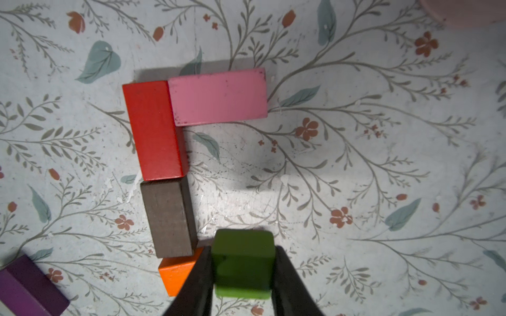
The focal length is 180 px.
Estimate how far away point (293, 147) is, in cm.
13.5
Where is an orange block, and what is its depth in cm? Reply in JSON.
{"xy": [174, 268], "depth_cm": 14.3}
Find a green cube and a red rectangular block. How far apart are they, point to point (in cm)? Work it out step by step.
Green cube: at (243, 249), depth ≈ 8.1 cm
Red rectangular block: at (159, 137), depth ≈ 11.9 cm
Gap in the image plane ≈ 7.6 cm
Depth gap = 11.9 - 8.1 = 3.8 cm
Distance = √(gap in the image plane² + depth gap²) = √(7.6² + 3.8²) = 8.5 cm
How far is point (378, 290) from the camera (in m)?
0.168
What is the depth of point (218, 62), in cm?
12.2
